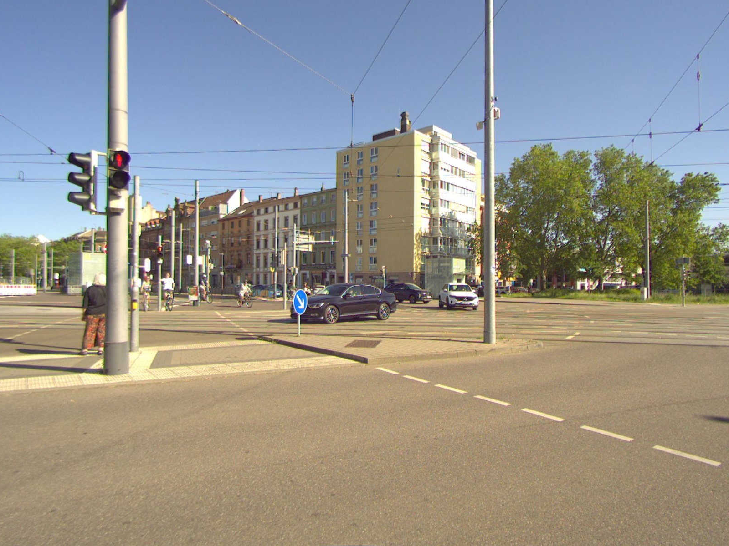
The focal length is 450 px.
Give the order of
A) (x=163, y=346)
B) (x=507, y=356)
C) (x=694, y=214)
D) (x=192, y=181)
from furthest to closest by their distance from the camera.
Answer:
1. (x=694, y=214)
2. (x=192, y=181)
3. (x=163, y=346)
4. (x=507, y=356)

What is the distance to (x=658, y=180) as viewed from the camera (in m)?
66.8

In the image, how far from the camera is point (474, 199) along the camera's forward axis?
78.3 m

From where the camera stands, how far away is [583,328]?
554 inches

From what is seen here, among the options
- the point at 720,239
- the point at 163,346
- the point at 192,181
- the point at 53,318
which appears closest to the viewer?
the point at 163,346

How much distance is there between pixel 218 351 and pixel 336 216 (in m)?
66.4

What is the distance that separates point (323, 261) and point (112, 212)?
69.7m

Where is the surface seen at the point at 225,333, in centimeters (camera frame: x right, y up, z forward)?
(-370, -156, 1188)

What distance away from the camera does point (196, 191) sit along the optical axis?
28622 millimetres

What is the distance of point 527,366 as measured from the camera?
7.94 metres

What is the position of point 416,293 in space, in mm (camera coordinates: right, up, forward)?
(4146, -1547, 35714)

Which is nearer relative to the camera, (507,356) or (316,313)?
(507,356)

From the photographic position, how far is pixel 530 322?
53.2 feet

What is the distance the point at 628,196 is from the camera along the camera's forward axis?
186 ft

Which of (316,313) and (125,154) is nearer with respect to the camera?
(125,154)

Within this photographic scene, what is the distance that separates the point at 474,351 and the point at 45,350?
28.3 ft

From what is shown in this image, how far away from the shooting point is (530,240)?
67.6 m

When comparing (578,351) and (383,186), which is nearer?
(578,351)

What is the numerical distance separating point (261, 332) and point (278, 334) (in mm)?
1306

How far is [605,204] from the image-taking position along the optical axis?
5943 centimetres

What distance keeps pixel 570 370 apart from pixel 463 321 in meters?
8.80

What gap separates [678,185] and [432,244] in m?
34.4

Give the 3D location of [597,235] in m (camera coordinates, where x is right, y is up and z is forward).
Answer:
(30.84, 4.80, 59.87)
